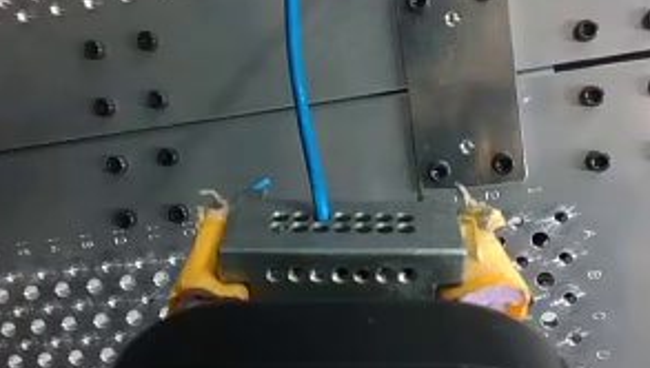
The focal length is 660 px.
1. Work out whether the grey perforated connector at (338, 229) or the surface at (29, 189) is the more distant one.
The surface at (29, 189).
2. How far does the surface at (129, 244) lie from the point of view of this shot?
~36.7 centimeters.
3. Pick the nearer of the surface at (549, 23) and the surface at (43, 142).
The surface at (549, 23).
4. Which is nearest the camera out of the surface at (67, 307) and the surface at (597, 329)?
The surface at (597, 329).
